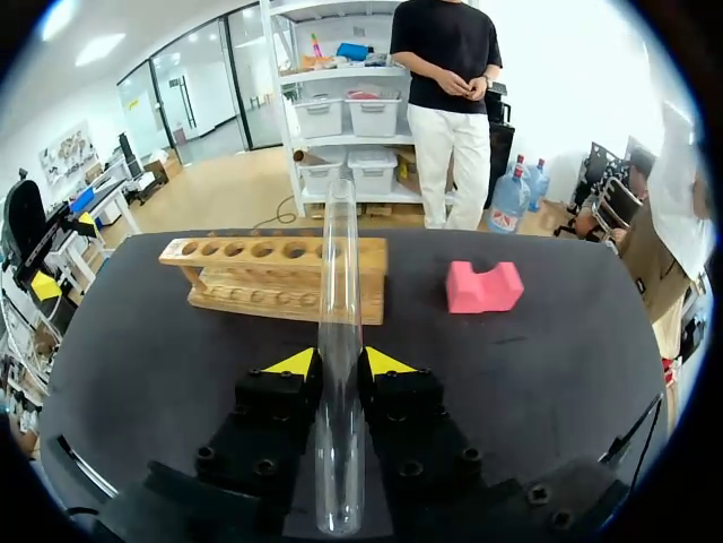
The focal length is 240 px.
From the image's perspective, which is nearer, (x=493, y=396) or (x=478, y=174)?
(x=493, y=396)

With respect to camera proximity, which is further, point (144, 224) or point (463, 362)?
point (144, 224)

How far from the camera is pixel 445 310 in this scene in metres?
0.239

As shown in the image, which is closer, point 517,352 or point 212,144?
point 517,352

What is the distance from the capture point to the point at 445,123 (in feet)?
2.772

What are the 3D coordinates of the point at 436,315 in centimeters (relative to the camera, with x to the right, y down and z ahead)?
(9.4, 5.4, 23.6)

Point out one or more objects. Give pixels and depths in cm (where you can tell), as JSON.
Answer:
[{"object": "wooden rack", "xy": [271, 272]}, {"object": "pink block", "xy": [482, 285], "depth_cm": 23.4}, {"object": "test tube", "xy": [337, 338], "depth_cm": 10.5}]

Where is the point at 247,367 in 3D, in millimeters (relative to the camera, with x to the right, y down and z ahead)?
(-99, 102, 207)

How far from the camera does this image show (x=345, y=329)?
0.107m

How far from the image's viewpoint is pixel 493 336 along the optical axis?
0.687 feet

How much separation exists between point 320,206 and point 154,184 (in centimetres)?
287.6

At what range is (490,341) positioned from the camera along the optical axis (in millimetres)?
207

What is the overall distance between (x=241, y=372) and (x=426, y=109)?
1095 mm

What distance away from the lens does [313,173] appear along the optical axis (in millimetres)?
1437

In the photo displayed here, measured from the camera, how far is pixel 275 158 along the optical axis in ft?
8.499

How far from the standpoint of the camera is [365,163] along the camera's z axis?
4.513 feet

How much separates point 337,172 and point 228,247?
4.411 feet

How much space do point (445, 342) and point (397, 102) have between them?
1227 mm
